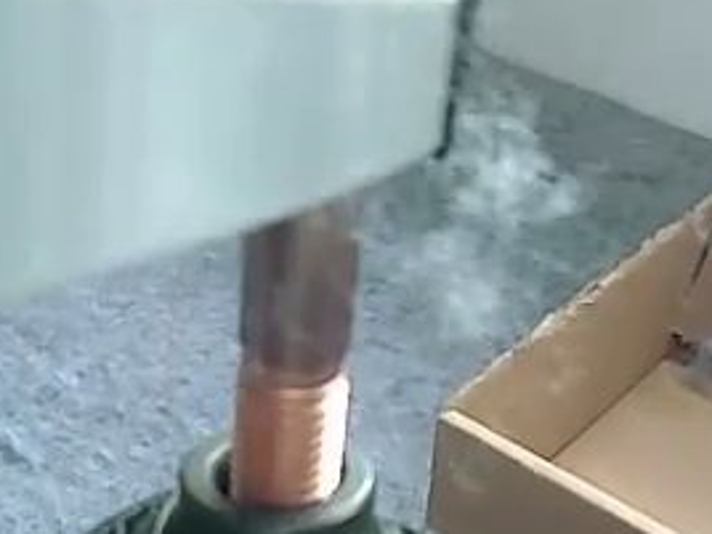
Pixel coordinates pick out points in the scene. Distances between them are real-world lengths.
distance from the spot at pixel column 580, row 514 to the spot at pixel column 94, row 328 is roughly 18.5 centimeters
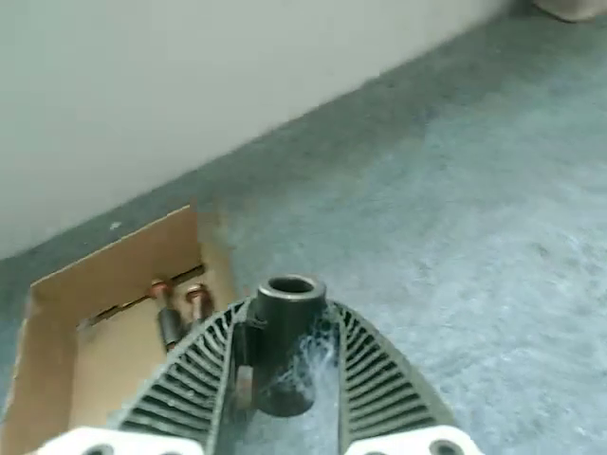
distance from the pale wall near column 191, row 95 to the spot at pixel column 411, row 19 is roughly 22.4 centimeters
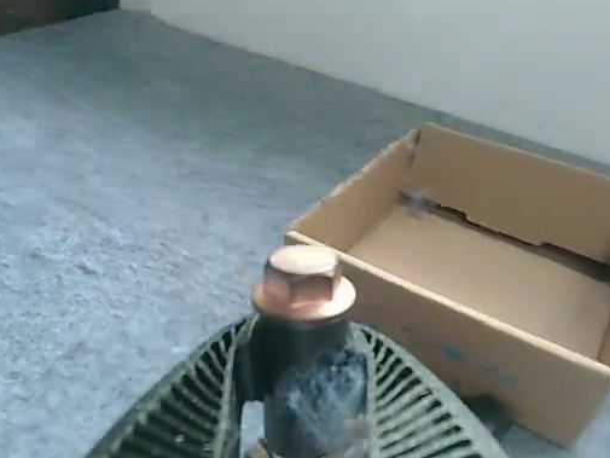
distance from the black sleeve near column 305, row 389 to the copper bolt near column 303, row 280 is roughly 2.2 centimeters
